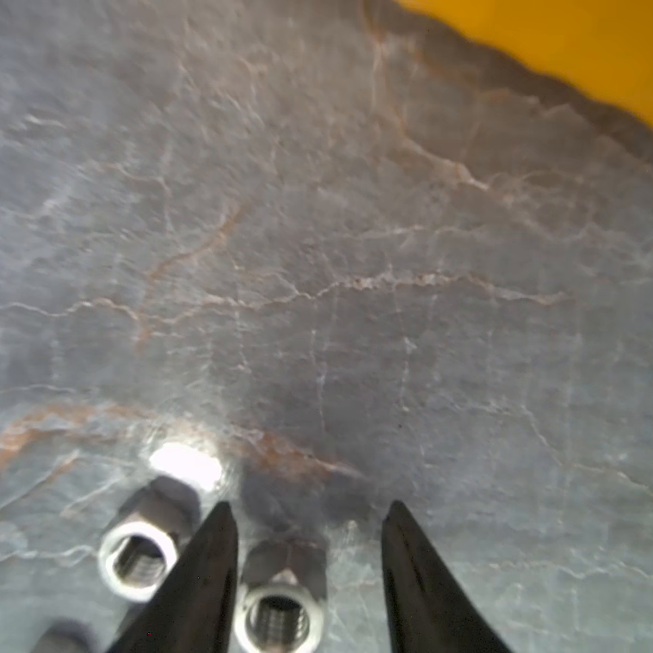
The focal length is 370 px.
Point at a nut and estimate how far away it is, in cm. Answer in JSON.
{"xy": [279, 615], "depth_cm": 10.1}
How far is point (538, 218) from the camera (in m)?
0.091
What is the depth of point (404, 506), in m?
0.096
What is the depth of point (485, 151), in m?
0.089
